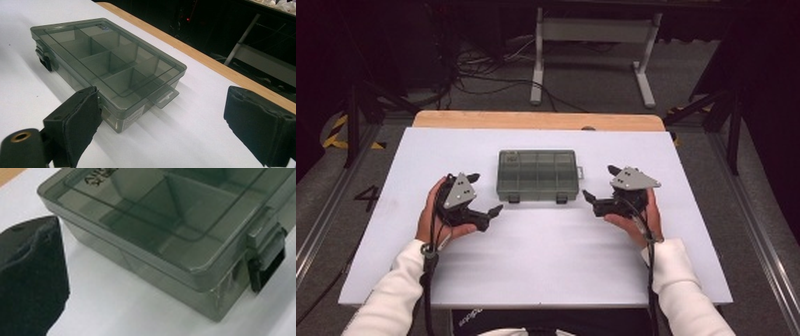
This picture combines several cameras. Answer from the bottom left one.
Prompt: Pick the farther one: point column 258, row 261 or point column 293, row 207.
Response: point column 293, row 207

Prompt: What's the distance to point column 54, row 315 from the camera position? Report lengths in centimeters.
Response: 9.3cm

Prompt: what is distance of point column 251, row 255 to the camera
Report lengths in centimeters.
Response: 15.8cm

